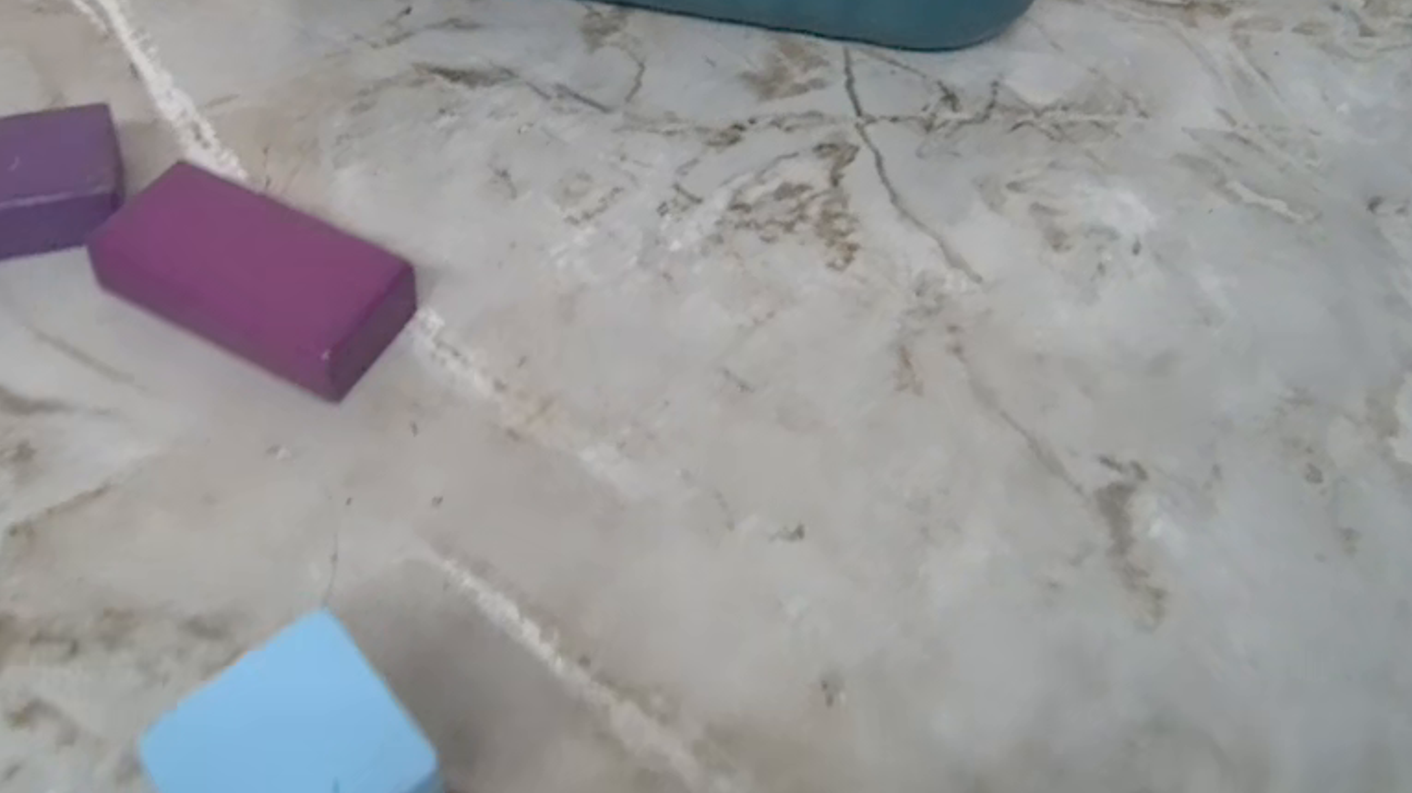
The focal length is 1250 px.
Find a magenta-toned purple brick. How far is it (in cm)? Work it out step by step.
Location: (218, 257)
Endpoints: (123, 209), (391, 342)
Apparent size = √((391 − 123)² + (342 − 209)²) = 299 px
Real size ≈ 6.3 cm
Depth = focal length × real size / apparent size = 1250 × 6.3 / 299 = 26.3 cm
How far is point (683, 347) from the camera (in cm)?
26.2
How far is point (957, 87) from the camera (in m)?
0.337
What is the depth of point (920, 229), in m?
0.295
